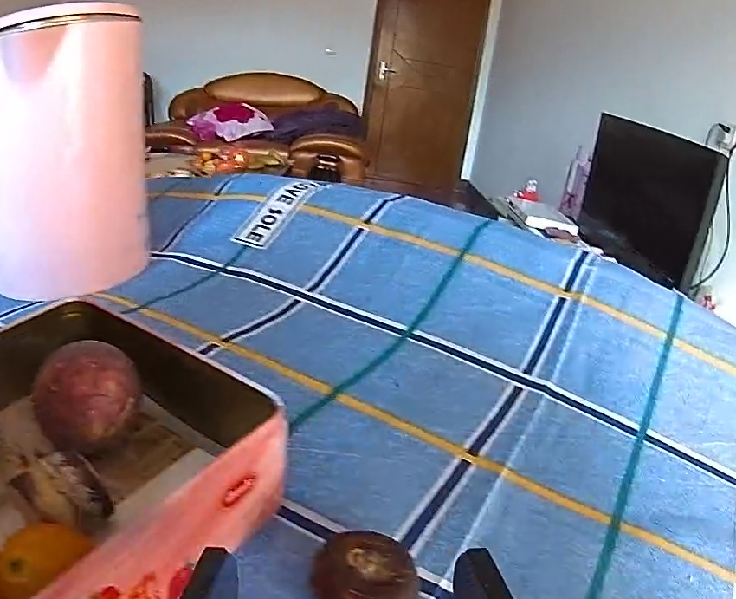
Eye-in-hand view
What depth would a depth sensor at the camera report for the spot at 283,166? No need to be exact.
About 2973 millimeters.
What distance separates the spot at 419,355 from the camera? No need to be exact.
Roughly 317 millimeters from the viewpoint.
What is the depth value of the spot at 201,38? No need to be exact.
It's roughly 3755 millimeters from the lens.
Does the spot at 670,502 or the spot at 33,37 sit farther from the camera?
The spot at 33,37, by depth.
Which one's further back, the spot at 249,176 or the spot at 214,53?
Probably the spot at 214,53.
